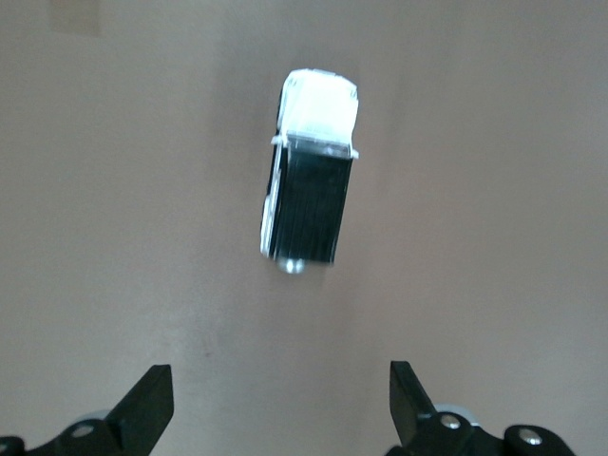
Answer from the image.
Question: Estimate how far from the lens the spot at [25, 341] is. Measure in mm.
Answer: Around 267 millimetres.

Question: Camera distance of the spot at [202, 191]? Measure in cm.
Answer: Around 26.1 centimetres.

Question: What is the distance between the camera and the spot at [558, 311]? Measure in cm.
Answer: Around 32.9 centimetres.

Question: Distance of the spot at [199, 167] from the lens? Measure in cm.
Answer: Around 25.7 centimetres.

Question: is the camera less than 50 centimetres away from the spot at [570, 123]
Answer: Yes.

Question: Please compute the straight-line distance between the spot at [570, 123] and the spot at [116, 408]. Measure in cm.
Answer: Around 35.1 centimetres.

